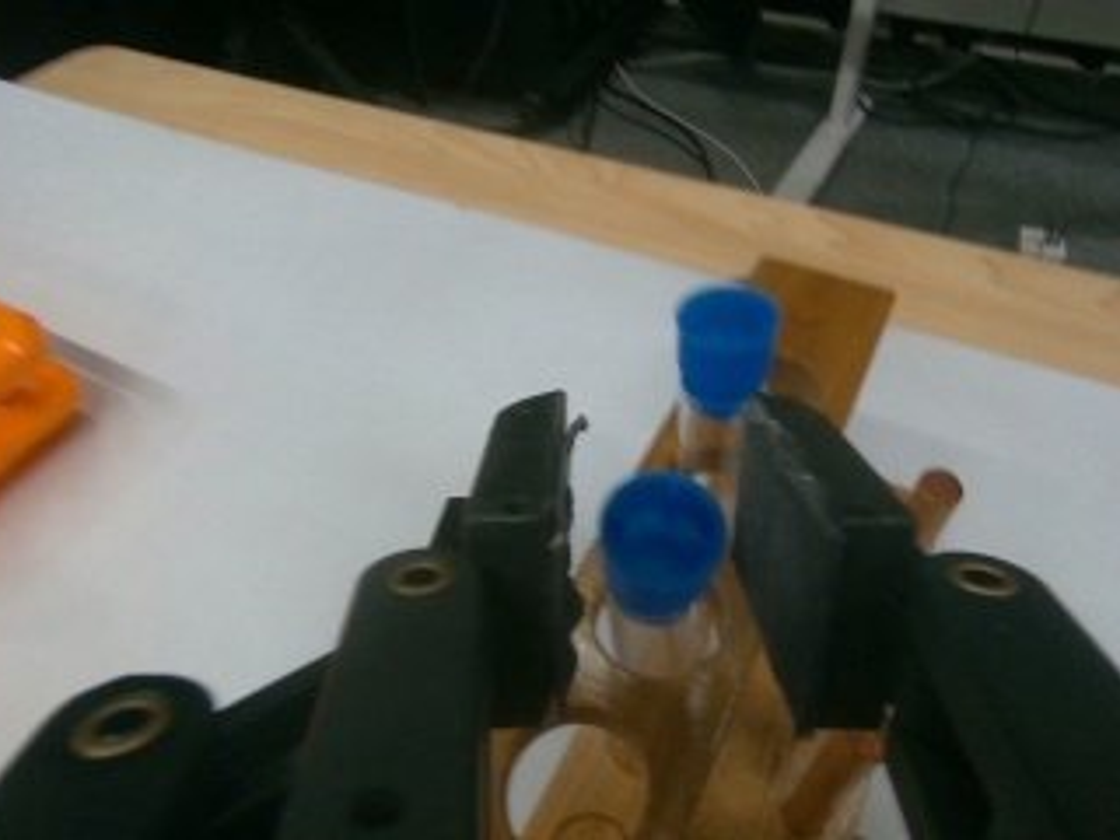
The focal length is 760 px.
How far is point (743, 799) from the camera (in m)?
0.176
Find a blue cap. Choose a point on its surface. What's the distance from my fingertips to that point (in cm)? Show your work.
Where the fingertips would meet: at (639, 463), depth ≈ 11.2 cm
Blue cap: at (659, 516), depth ≈ 8.5 cm
Forward = object depth - fingertip depth = 8.5 - 11.2 = -2.7 cm
Right of the fingertips ≈ 0.0 cm
Down from the fingertips ≈ 0.4 cm
Distance = sqrt(forward^2 + right^2 + down^2) = sqrt((-2.7)^2 + 0.0^2 + 0.4^2) = 2.7 cm
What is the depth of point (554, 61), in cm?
155.9
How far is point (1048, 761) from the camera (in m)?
0.049
